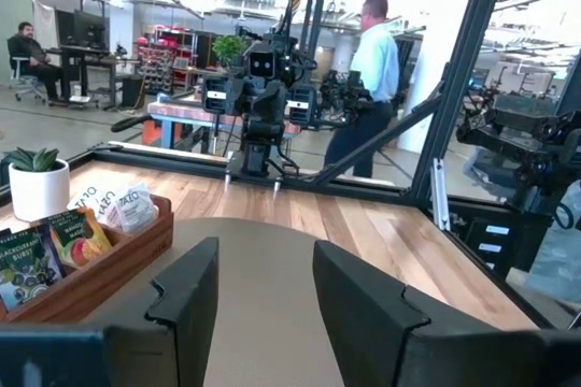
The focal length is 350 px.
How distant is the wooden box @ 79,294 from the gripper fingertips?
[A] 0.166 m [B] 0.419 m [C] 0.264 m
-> C
